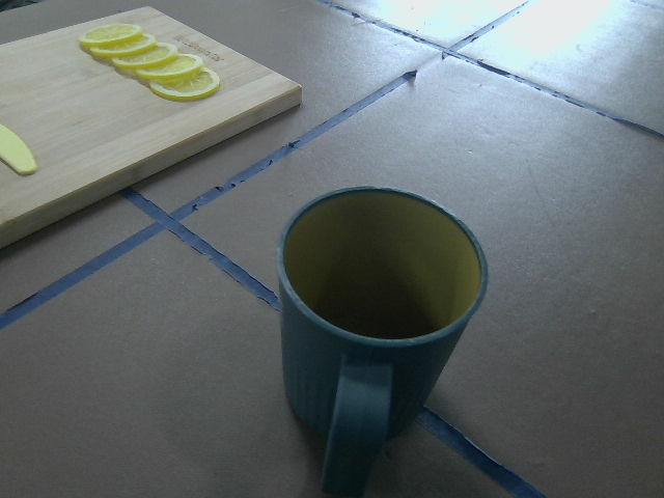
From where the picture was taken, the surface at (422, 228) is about 22 cm away.
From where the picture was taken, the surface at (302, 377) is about 20 cm away.
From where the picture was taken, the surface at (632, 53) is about 59 cm away.
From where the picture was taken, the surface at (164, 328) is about 27 cm away.
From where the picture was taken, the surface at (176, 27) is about 50 cm away.
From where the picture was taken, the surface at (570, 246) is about 34 cm away.
